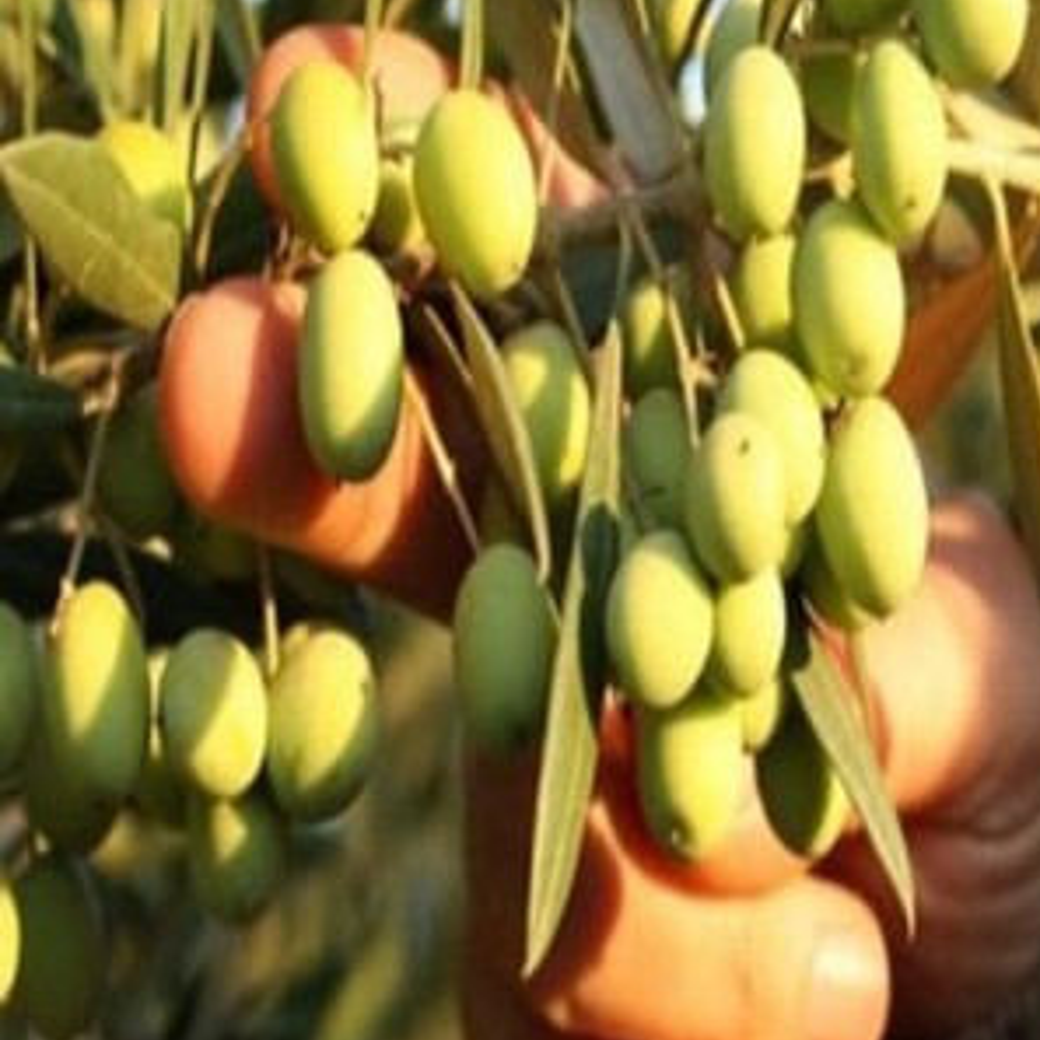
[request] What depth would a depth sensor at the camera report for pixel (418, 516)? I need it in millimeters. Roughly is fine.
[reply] 526 millimetres
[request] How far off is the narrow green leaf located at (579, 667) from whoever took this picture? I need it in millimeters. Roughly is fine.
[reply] 493 millimetres
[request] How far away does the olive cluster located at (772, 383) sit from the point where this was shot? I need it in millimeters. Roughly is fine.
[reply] 492 millimetres
